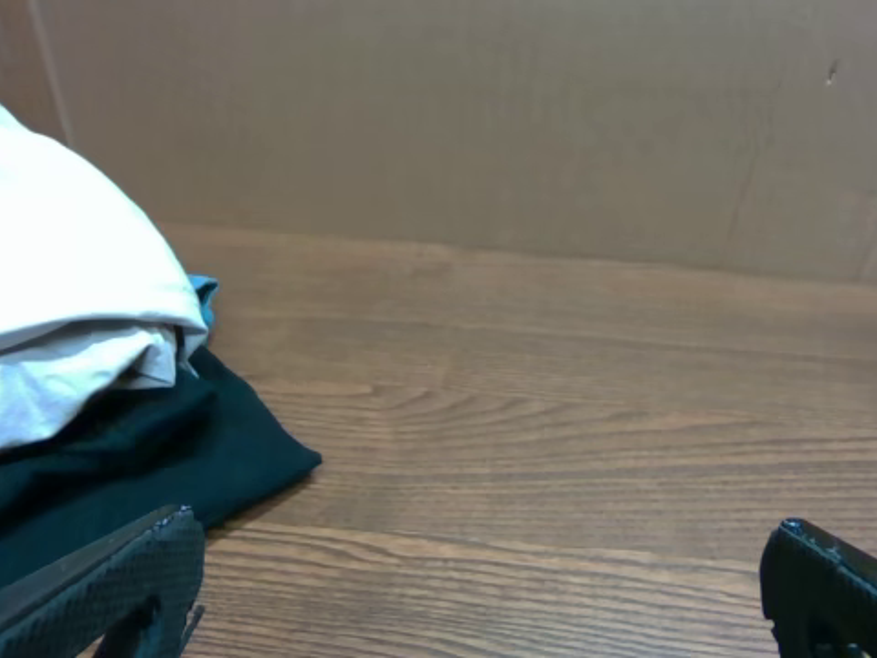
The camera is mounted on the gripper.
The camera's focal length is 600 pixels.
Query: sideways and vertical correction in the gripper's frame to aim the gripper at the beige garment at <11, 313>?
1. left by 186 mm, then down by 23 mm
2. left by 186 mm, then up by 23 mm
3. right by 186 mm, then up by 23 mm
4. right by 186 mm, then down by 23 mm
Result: 1.
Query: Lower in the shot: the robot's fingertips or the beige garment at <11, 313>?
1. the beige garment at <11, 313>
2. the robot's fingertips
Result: 2.
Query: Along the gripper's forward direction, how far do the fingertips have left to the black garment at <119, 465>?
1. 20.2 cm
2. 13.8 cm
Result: 2.
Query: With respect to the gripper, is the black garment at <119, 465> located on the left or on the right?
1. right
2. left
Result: 2.
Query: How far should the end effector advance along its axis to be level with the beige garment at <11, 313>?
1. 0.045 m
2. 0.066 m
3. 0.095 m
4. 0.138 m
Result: 4.
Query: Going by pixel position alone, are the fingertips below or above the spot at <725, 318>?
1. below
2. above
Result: 1.
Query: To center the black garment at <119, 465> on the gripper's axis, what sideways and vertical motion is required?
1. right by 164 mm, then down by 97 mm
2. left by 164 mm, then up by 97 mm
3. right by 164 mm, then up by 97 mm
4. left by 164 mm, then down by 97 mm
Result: 4.
